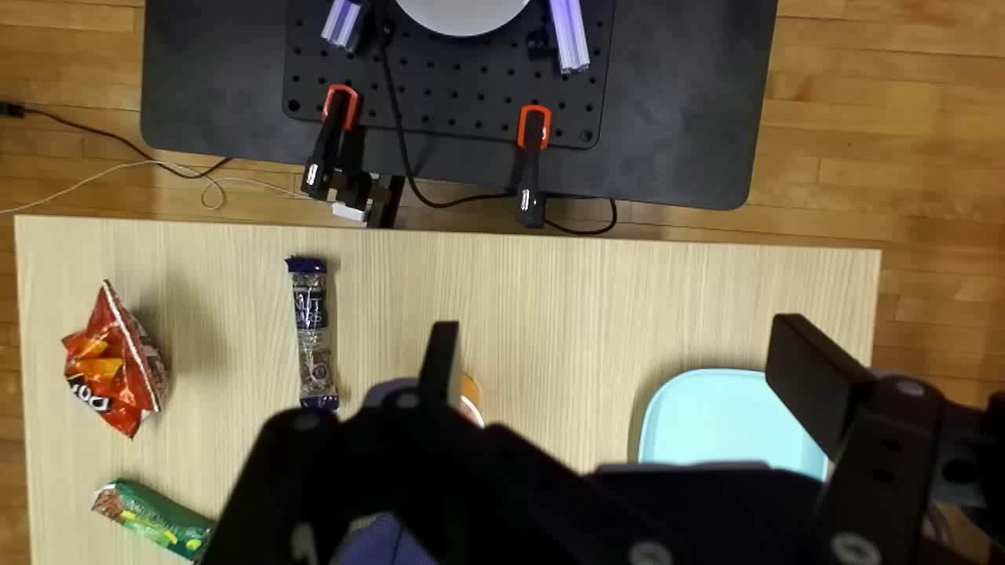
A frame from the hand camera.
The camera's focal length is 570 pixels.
Query: Determine the physical width of the red chip bag. Use meters.
Result: 0.107 m
Query: Need depth of the red chip bag from the camera. Use meters.
Result: 0.549 m
